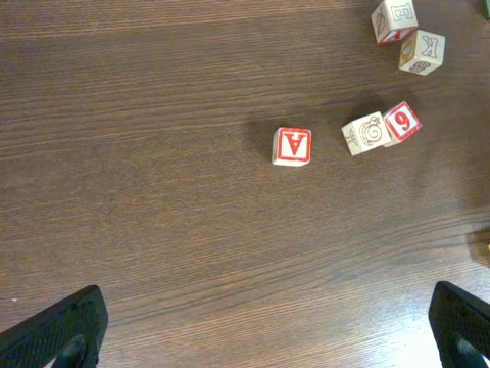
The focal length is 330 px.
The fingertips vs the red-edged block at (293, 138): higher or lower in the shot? lower
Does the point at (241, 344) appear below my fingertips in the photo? yes
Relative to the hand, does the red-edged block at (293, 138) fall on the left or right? right
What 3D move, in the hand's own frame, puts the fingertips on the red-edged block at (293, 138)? right: 0.021 m, down: 0.021 m, forward: 0.212 m
